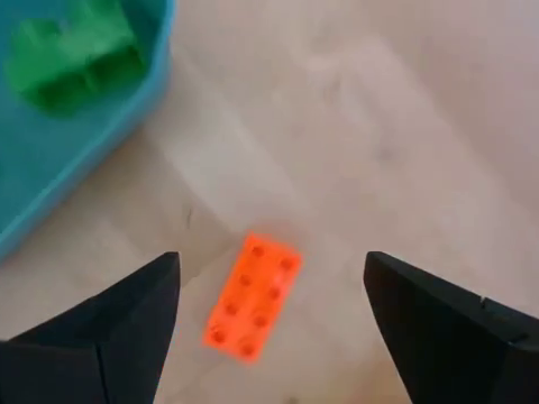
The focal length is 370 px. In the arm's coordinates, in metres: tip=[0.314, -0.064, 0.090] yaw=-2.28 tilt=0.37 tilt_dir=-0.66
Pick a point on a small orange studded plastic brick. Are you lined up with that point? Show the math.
Small orange studded plastic brick: at (253, 294)
Going straight down, the gripper lands at: (262, 241)
Offset right in the image: about -0.005 m
Offset up in the image: about -0.027 m
Image right, in the arm's axes = (cos(yaw), sin(yaw)) = (cos(-2.28), sin(-2.28)) = (-0.651, -0.759)
Image up, in the arm's axes = (-sin(yaw), cos(yaw)) = (0.759, -0.651)
Move = offset right * image right + offset up * image up = -0.005 * (-0.651, -0.759) + (-0.027) * (0.759, -0.651) = (-0.017, 0.021) m
Goal = tip + move = (0.314, -0.064) + (-0.017, 0.021) = (0.297, -0.043) m
Distance to move = sqrt((-0.017)^2 + 0.021^2) = 0.027 m
Lined up (within 0.02 m)? 0.027 >= 0.02, so no
